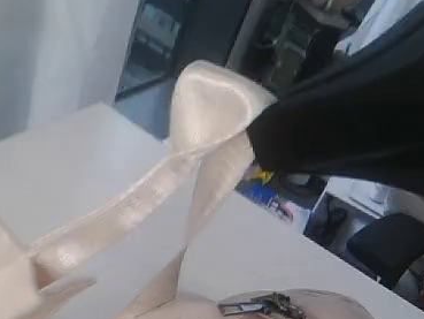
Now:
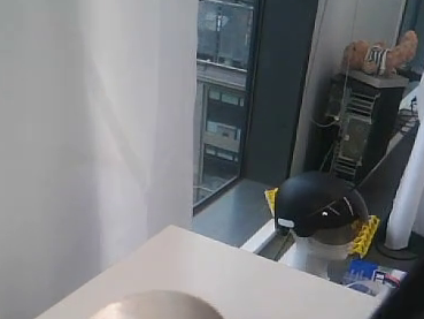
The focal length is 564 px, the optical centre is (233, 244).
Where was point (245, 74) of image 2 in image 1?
out of view
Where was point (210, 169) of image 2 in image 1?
[138, 58]
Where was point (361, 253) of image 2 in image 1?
[264, 180]
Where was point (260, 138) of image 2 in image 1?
[196, 41]
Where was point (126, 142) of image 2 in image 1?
[74, 10]
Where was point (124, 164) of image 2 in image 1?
[68, 30]
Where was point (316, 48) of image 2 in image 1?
out of view
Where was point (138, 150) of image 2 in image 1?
[83, 20]
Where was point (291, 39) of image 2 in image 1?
out of view
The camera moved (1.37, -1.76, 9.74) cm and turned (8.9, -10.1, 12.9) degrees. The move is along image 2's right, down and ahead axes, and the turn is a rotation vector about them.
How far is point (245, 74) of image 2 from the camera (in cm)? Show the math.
In image 1: out of view, so can't triangulate
Depth by eye ≈ 337.1 cm
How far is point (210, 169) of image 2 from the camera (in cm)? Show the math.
In image 1: (138, 58)
Lens distortion: small
Without the rotation = (138, 58) rotated by (-8.9, 10.1, -12.9) degrees = (212, 166)
Disparity in y = 166 - 169 = -3 px, too small to triangulate
Depth by eye ≈ 374.8 cm
